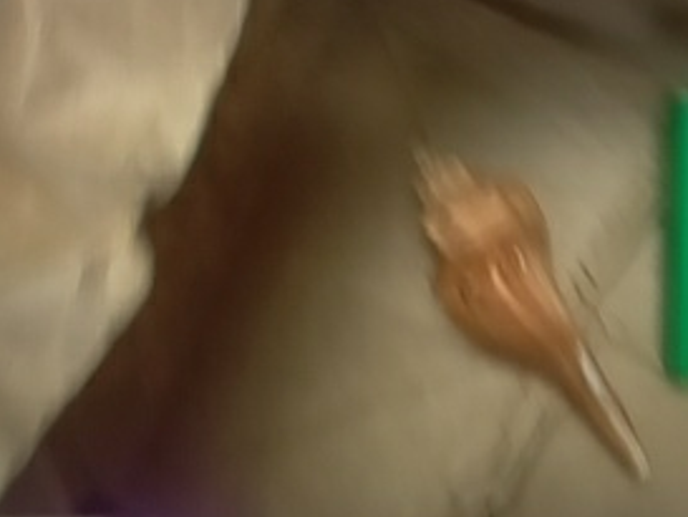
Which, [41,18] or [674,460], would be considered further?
[674,460]

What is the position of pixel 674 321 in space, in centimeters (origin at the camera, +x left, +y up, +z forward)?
(-7.2, -1.4, 17.4)

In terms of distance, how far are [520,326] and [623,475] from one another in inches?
2.02

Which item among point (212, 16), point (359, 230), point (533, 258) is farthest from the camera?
point (359, 230)

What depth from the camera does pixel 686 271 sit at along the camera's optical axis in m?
0.171

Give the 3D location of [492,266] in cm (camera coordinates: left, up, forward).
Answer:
(-3.0, -0.1, 16.7)

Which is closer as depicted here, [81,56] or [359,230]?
[81,56]

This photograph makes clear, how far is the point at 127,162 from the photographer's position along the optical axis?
0.104 m

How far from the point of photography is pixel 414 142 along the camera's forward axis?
202mm

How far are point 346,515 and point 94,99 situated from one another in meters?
0.129

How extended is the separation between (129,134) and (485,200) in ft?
0.282

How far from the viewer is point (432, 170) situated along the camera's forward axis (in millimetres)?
178

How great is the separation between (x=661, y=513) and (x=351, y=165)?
0.111m

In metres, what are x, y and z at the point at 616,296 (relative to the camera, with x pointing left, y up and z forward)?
(-0.063, -0.009, 0.189)

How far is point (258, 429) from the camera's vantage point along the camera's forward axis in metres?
0.207

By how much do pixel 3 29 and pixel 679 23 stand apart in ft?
0.474

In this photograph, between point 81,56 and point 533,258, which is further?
point 533,258

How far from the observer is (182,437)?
21.2cm

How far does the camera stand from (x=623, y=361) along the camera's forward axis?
0.617 ft

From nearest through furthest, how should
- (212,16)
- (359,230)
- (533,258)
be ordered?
(212,16) → (533,258) → (359,230)

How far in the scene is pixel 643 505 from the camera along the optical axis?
7.31 inches

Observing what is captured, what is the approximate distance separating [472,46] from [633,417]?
0.317 feet

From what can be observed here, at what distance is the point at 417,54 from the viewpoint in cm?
20.3
